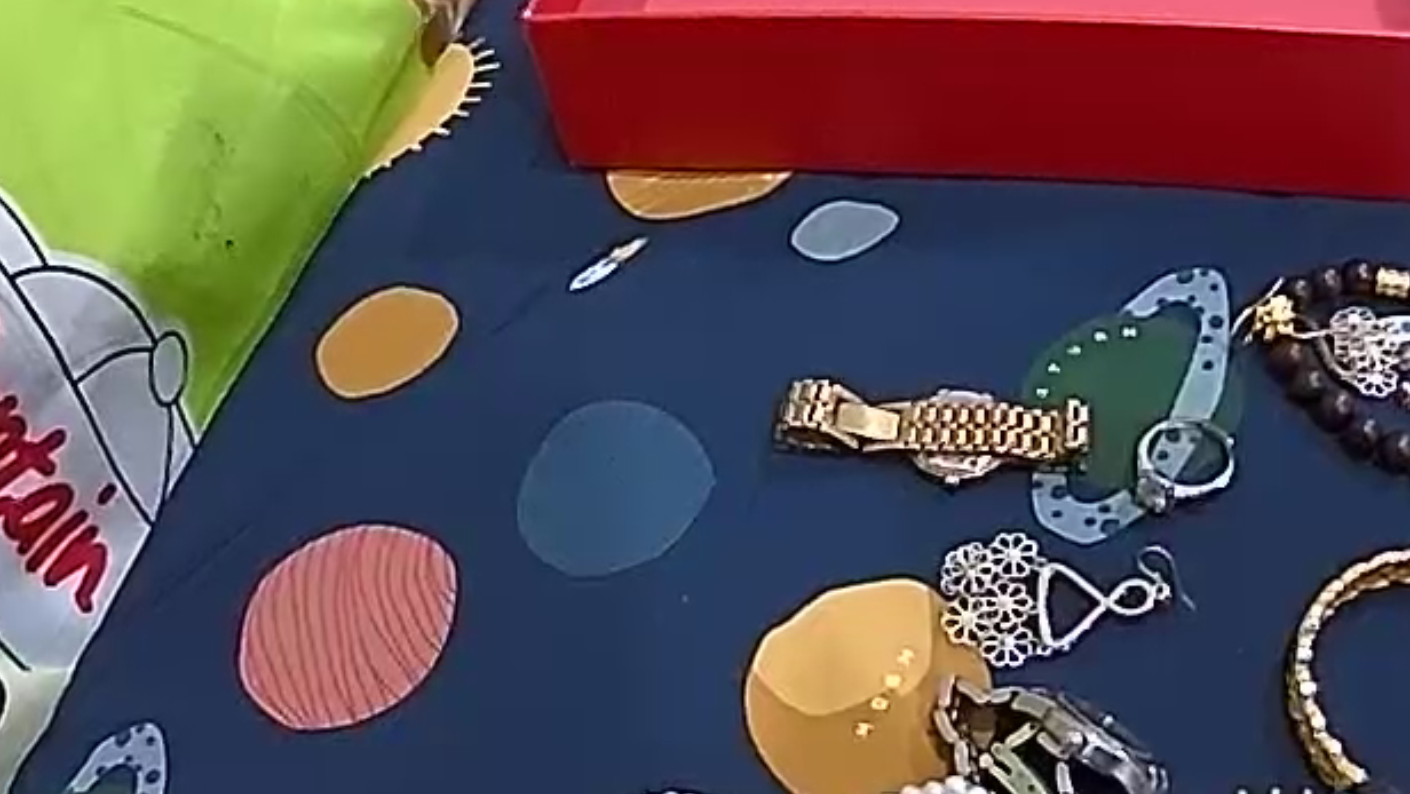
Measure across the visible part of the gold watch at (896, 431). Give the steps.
Actual size: about 6.4 cm
Edges: (774, 421), (1089, 447)
Apparent size = sqrt((1089 - 774)^2 + (447 - 421)^2) = 316 px
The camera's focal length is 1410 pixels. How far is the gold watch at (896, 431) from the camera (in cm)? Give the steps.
Depth = focal length * actual size / apparent size = 1410 * 6.4 / 316 = 28.6 cm
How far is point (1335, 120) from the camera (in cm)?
29.2
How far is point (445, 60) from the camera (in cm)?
40.3
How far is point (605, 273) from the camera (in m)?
0.331
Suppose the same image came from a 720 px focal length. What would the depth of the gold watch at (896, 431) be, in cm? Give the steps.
Depth = focal length * actual size / apparent size = 720 * 6.4 / 316 = 14.6 cm
